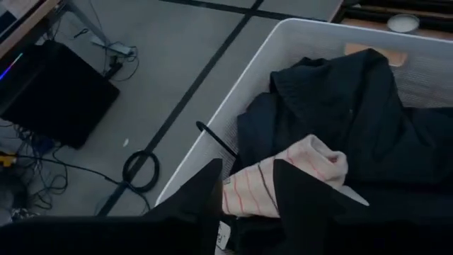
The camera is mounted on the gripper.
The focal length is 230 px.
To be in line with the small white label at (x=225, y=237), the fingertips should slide 1.4 cm left.
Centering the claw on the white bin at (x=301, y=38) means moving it 11.2 cm right and 6.8 cm up.
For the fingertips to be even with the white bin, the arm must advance 32.0 cm.
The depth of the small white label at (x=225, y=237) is 29.2 cm.
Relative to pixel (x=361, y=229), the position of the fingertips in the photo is higher.
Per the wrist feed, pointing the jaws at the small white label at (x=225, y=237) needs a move down.
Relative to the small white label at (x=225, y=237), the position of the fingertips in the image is higher.
